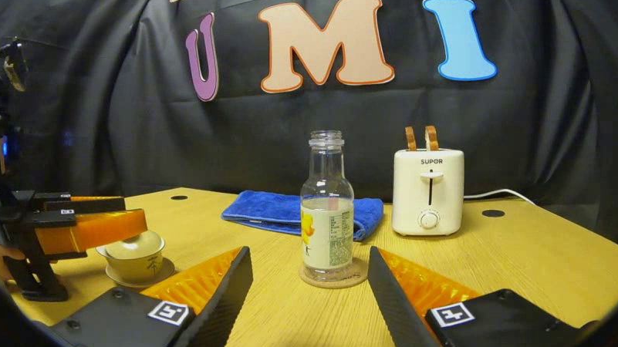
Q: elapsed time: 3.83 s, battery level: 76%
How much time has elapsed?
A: The elapsed time is 3.83 s.
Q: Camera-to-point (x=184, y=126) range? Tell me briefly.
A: Maybe 814 millimeters.
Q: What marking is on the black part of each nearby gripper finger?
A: A black-and-white square tag
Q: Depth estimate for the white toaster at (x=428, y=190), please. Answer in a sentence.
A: The white toaster at (x=428, y=190) sits about 367 millimeters away.
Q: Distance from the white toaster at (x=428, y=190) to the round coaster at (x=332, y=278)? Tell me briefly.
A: Looks like 219 millimeters.
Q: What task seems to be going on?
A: Picking up tableware from a table
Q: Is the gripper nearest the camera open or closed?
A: The gripper is open.
